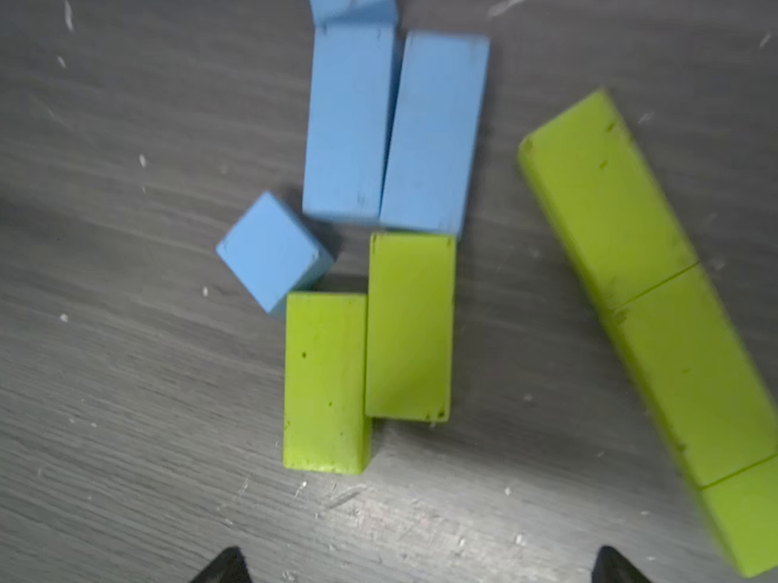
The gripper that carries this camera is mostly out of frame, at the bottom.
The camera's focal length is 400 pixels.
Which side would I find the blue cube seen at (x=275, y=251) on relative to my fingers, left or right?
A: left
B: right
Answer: A: left
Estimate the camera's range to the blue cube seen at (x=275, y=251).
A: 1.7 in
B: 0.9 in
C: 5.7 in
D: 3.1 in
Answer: C: 5.7 in
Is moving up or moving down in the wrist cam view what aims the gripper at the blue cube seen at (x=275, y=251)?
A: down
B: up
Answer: B: up
